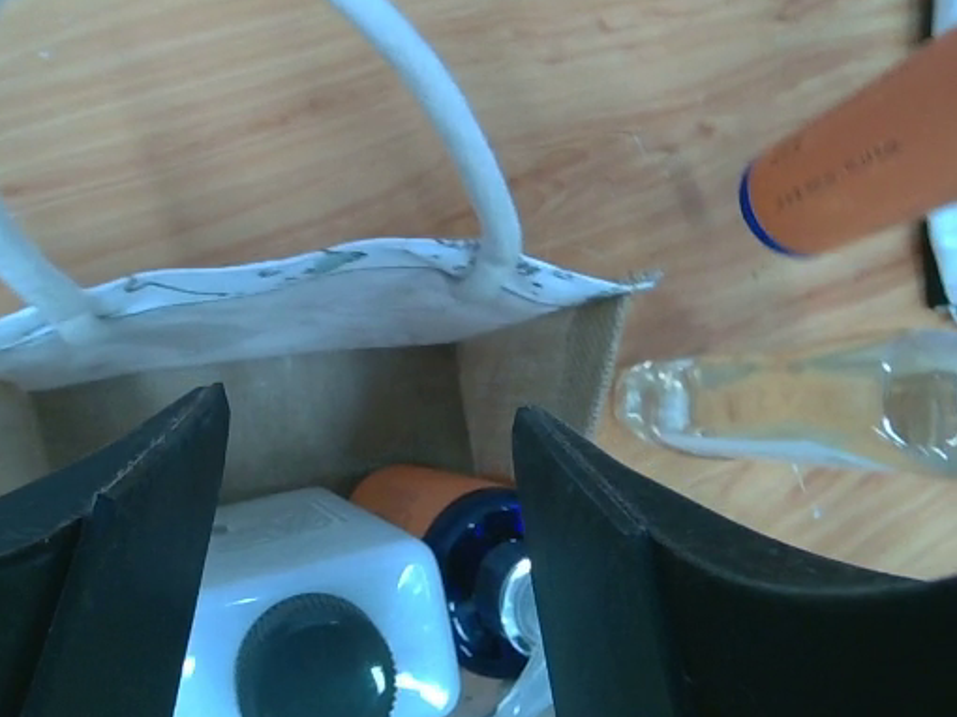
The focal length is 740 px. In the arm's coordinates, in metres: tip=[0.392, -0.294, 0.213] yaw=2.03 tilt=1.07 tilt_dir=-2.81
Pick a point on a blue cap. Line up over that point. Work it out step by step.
Blue cap: at (458, 520)
Where the gripper would land: (274, 435)
Gap right in the image ≈ 0.045 m
Gap up in the image ≈ -0.028 m
Image right, in the arm's axes = (cos(yaw), sin(yaw)) = (cos(2.03), sin(2.03)) = (-0.443, 0.896)
Image up, in the arm's axes = (-sin(yaw), cos(yaw)) = (-0.896, -0.443)
Move = gap right · image right + gap up · image up = 0.045 · (-0.443, 0.896) + (-0.028) · (-0.896, -0.443) = (0.005, 0.053) m
Goal = tip + move = (0.392, -0.294) + (0.005, 0.053) = (0.397, -0.241) m
Length of the move = √(0.005² + 0.053²) = 0.053 m
Already lined up (within 0.02 m)? 0.053 ≥ 0.02, so no
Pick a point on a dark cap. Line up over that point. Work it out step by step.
Dark cap: at (304, 652)
Where the gripper would land: (274, 435)
Gap right in the image ≈ -0.008 m, ignoring height (the point only appears right of the landing spot because of the viewpoint)
Gap up in the image ≈ -0.052 m
Image right, in the arm's axes = (cos(yaw), sin(yaw)) = (cos(2.03), sin(2.03)) = (-0.443, 0.896)
Image up, in the arm's axes = (-sin(yaw), cos(yaw)) = (-0.896, -0.443)
Move = gap right · image right + gap up · image up = -0.008 · (-0.443, 0.896) + (-0.052) · (-0.896, -0.443) = (0.050, 0.016) m
Goal = tip + move = (0.392, -0.294) + (0.050, 0.016) = (0.442, -0.278) m
Length of the move = √(0.050² + 0.016²) = 0.052 m
Already lined up (within 0.02 m)? 0.052 ≥ 0.02, so no
